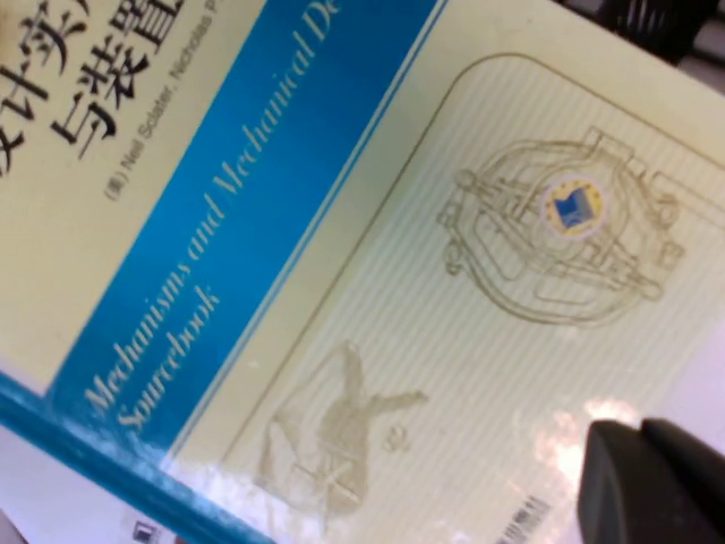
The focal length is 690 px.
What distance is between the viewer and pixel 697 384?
21.6 centimetres

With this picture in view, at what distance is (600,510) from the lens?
0.11m

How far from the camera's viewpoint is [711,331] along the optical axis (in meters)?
0.22

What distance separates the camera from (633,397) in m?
0.22

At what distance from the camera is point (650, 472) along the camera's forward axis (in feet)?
0.31

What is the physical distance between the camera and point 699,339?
21.7 cm

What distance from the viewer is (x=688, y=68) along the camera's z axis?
0.35m

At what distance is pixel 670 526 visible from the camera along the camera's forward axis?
0.08 metres

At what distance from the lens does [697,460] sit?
0.10 m
